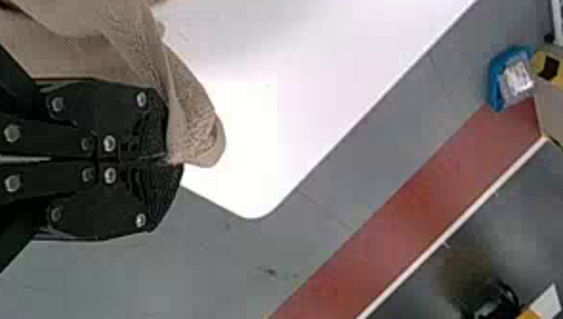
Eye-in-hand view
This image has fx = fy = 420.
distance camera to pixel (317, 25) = 47.3 centimetres.
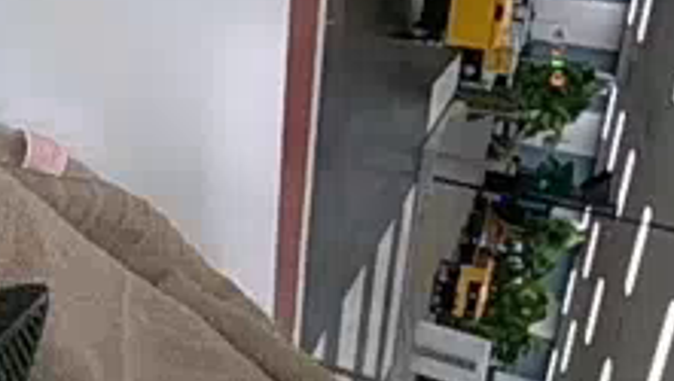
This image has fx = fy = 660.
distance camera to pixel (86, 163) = 37.8 centimetres.
